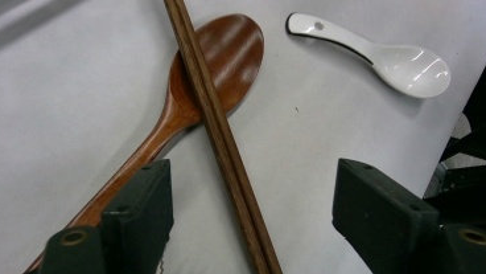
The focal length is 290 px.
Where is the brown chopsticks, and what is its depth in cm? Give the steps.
Pixel: (215, 126)
Edge pixels: (218, 163), (239, 155)
Apparent size = √((239 - 218)² + (163 - 155)²) = 22 px
True size ≈ 1.1 cm
Depth = focal length · true size / apparent size = 290 · 1.1 / 22 = 14.5 cm
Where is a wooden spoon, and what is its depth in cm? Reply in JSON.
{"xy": [215, 60], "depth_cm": 14.6}
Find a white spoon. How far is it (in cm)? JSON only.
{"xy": [379, 56], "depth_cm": 20.7}
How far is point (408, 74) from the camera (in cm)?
21.2
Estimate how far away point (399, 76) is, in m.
0.211
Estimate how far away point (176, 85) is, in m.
0.141
